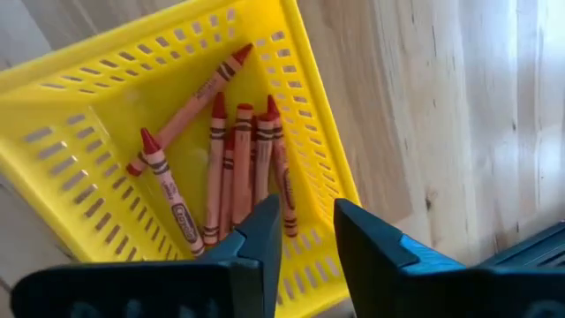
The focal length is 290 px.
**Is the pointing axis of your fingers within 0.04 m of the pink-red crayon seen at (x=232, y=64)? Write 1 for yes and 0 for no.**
0

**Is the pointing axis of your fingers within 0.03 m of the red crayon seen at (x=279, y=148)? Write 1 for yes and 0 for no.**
1

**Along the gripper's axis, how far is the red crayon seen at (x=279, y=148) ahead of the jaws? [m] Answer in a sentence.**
In the pointing direction, the distance still to close between the jaws and the red crayon seen at (x=279, y=148) is 0.06 m.

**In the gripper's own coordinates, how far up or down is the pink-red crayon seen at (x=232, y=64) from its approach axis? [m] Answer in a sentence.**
The TCP, moving up or down in the gripper's frame to center on the pink-red crayon seen at (x=232, y=64), needs to go 0.05 m up.

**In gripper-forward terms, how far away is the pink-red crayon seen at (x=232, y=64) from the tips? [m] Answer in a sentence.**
Along where the gripper points, the separation between its tips and the pink-red crayon seen at (x=232, y=64) is 0.06 m.

